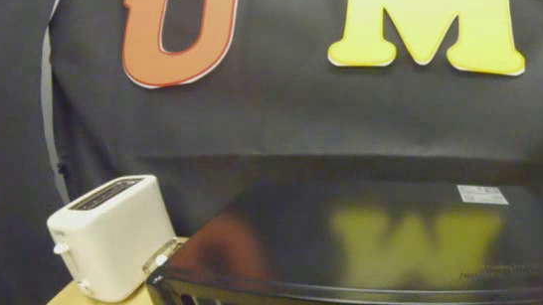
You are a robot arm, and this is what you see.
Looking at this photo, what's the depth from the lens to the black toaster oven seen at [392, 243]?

I'd estimate 20.7 centimeters.

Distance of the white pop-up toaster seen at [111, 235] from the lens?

Maybe 42.8 centimeters.

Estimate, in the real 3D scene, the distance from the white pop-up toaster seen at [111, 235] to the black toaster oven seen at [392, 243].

That's roughly 40.9 centimeters.

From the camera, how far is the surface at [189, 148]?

Somewhere near 62.7 centimeters.

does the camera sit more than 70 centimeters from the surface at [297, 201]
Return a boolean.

false

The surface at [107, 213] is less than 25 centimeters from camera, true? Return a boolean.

false

